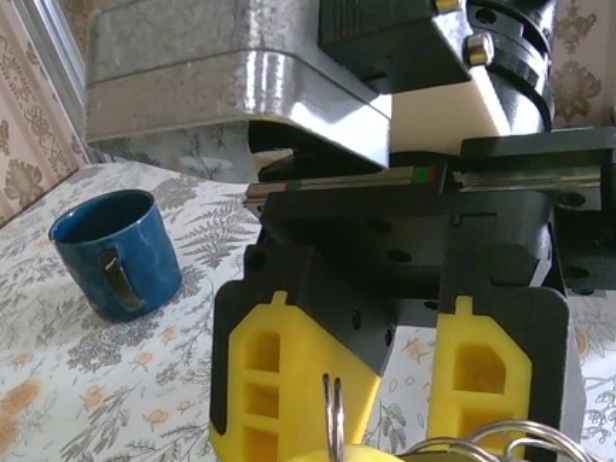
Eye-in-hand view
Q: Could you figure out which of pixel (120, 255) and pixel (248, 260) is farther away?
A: pixel (120, 255)
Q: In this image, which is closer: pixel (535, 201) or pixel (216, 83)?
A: pixel (216, 83)
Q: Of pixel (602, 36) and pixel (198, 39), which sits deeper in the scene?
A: pixel (602, 36)
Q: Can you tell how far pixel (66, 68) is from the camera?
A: 32.2in
